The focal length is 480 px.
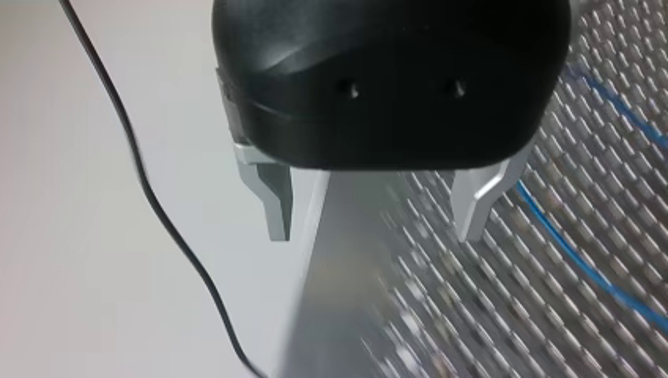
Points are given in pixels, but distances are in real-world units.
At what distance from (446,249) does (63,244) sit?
0.839ft

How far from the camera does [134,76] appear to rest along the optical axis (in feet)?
1.248

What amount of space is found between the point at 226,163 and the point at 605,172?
0.874 feet

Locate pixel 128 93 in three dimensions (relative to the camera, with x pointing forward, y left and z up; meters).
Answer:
(0.373, 0.164, 0.086)

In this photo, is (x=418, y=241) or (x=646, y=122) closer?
(x=418, y=241)

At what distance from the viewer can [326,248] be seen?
0.315 metres

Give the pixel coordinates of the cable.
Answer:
[582, 260]

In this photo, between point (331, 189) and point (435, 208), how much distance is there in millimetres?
72

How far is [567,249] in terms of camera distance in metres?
0.308

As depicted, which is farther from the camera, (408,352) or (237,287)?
(237,287)

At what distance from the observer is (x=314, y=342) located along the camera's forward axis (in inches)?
11.42

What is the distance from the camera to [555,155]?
13.35 inches

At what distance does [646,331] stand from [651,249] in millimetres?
54

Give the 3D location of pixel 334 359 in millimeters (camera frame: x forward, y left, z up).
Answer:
(285, 3, -93)

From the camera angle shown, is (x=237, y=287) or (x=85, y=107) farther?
(x=85, y=107)

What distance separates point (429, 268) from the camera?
1.004ft

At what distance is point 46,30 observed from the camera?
403 mm

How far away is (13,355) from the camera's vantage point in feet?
0.954
